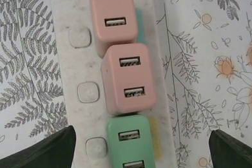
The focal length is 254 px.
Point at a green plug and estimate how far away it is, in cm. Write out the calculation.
Position in the image: (132, 148)
Edges: (108, 153), (153, 147)
Apparent size = √((153 - 108)² + (153 - 147)²) = 45 px
Real size ≈ 2.6 cm
Distance from the camera = focal length × real size / apparent size = 254 × 2.6 / 45 = 14.7 cm
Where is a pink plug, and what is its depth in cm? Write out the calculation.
Position in the image: (111, 9)
Edges: (92, 17), (135, 10)
Apparent size = √((135 - 92)² + (17 - 10)²) = 44 px
Real size ≈ 2.5 cm
Distance from the camera = focal length × real size / apparent size = 254 × 2.5 / 44 = 14.4 cm
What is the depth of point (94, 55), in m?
0.19
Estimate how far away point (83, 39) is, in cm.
18.9
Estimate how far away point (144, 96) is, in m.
0.15
